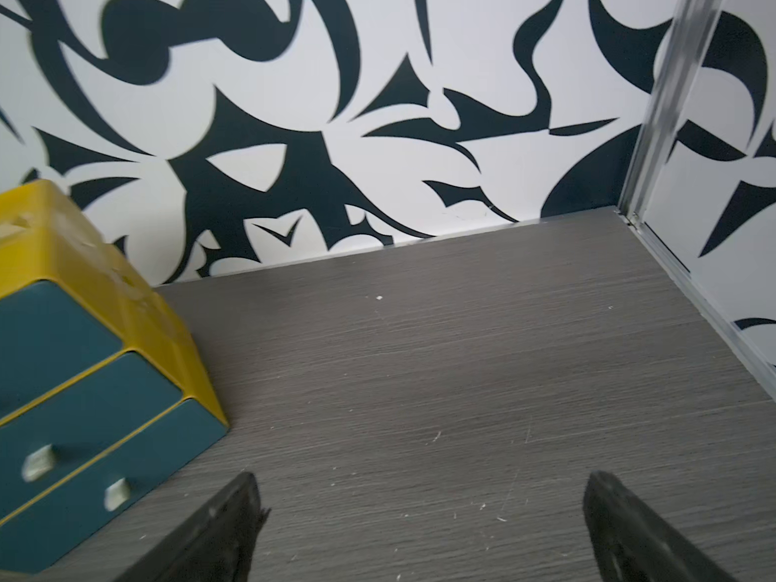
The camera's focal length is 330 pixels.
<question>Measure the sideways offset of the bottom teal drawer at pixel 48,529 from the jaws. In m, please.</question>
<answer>0.341 m left.</answer>
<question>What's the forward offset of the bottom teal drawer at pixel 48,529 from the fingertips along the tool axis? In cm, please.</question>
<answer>11.3 cm.</answer>
